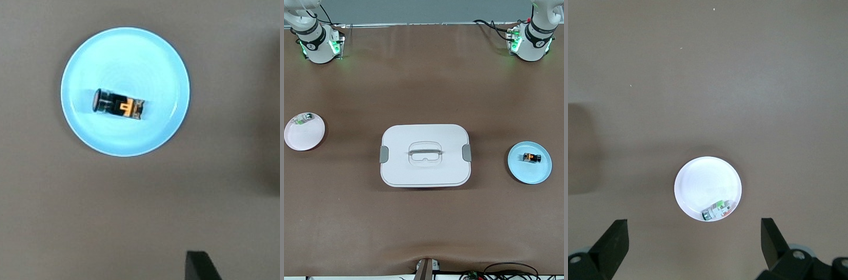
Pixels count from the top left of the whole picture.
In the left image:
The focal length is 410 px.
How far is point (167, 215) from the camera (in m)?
0.633
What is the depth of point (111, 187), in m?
0.625
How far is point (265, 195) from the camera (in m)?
0.635
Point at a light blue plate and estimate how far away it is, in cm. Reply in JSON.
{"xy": [104, 67], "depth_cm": 59.7}
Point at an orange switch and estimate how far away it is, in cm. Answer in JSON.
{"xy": [121, 104], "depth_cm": 56.7}
